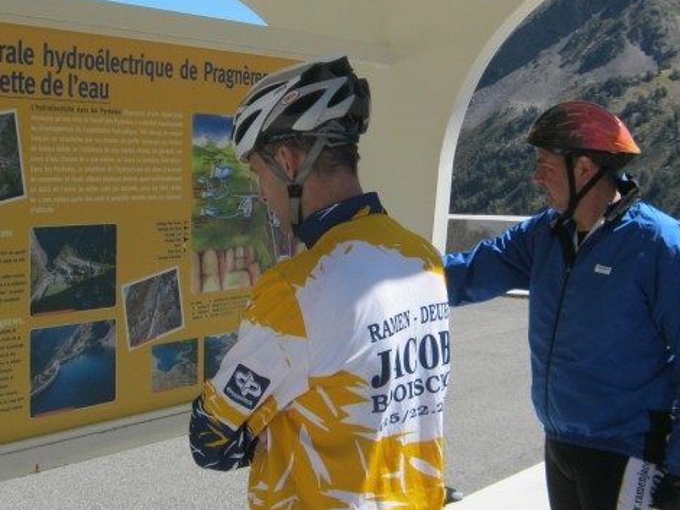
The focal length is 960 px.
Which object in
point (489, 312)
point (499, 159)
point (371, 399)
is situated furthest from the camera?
point (499, 159)

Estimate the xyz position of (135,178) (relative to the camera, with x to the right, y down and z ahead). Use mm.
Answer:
(-668, -250, 3105)

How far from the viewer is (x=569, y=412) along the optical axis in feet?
9.88

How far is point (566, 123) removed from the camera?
2.93m

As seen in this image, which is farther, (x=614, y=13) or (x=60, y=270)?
(x=614, y=13)

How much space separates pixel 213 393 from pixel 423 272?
0.50 m

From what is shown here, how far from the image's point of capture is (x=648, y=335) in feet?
9.43

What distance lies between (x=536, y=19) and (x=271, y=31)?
241 ft

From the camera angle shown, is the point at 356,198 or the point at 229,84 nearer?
the point at 356,198

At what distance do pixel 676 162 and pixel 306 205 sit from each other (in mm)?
51926

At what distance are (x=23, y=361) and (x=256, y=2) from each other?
104 inches

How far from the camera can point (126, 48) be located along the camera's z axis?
3058mm

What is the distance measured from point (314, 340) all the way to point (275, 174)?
1.36 feet

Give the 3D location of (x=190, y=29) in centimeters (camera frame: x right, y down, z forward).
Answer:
(-51, -77, 323)

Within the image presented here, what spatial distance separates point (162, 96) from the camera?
125 inches

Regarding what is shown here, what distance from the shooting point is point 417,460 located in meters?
1.95

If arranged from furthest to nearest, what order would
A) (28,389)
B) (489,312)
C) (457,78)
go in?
(489,312) > (457,78) > (28,389)

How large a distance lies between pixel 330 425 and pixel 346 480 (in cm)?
11

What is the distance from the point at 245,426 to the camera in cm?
184

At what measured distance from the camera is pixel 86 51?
9.68 ft

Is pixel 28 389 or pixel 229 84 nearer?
pixel 28 389

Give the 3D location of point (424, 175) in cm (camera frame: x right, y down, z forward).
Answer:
(39, -37, 444)

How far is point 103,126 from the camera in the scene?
3010mm
